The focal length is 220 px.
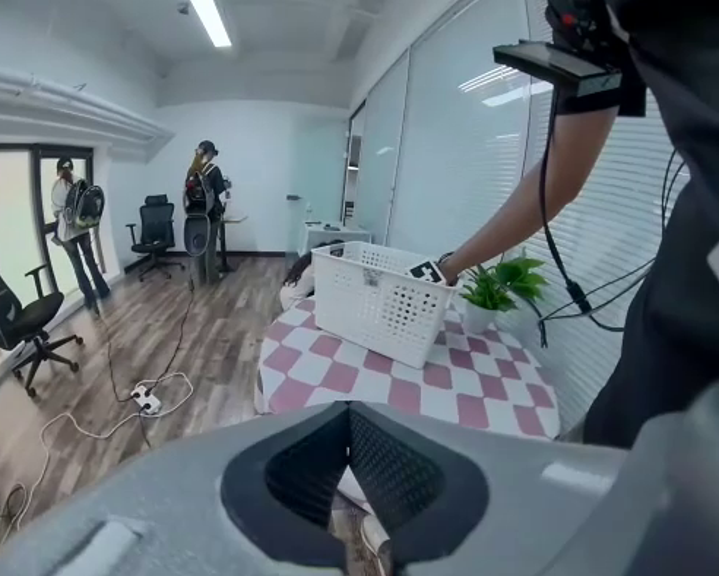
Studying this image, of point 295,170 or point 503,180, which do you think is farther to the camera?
point 295,170

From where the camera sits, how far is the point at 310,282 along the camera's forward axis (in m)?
1.763

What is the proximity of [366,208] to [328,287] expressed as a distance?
1997 mm

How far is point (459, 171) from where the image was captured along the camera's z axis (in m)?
0.978

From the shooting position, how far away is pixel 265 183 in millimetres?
3202

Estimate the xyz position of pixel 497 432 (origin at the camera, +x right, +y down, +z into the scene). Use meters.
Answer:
(0.267, 0.273, 0.337)

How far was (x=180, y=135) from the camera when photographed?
8.123ft

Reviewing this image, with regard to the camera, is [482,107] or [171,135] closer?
[482,107]

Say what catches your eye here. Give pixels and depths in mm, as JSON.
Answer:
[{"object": "checkered tabletop", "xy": [472, 370], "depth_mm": 511}]

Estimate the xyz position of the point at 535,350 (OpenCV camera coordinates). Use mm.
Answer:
(603, 207, 626)

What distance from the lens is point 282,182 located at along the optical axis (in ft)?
10.747

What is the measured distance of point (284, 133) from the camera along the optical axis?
2.994m

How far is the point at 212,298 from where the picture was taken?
6.923 ft

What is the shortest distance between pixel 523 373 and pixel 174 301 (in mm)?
2798

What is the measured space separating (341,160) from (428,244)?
9.669 feet

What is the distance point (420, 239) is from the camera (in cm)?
134.8

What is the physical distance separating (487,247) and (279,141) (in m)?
3.767
